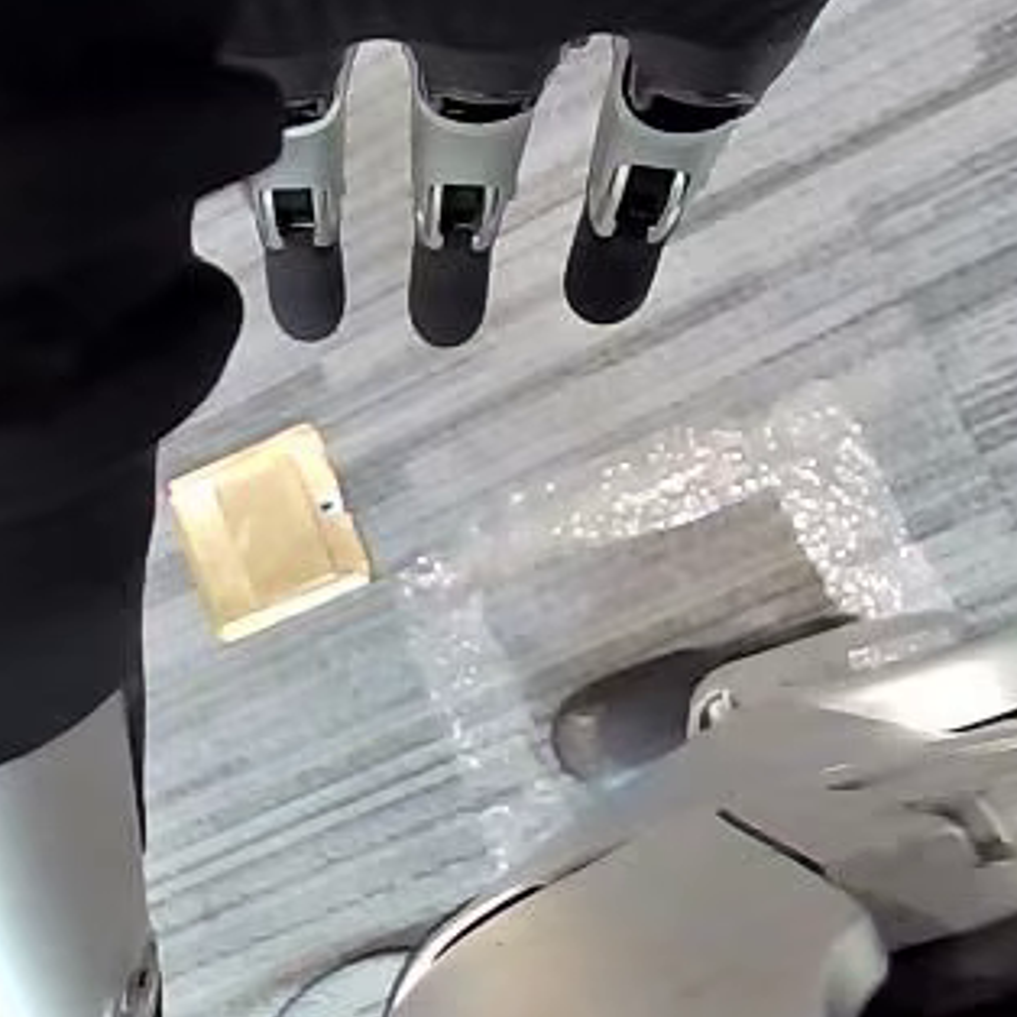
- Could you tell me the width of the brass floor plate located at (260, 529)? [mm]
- Around 112 mm
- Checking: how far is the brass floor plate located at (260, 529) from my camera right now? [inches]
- Around 25.2 in
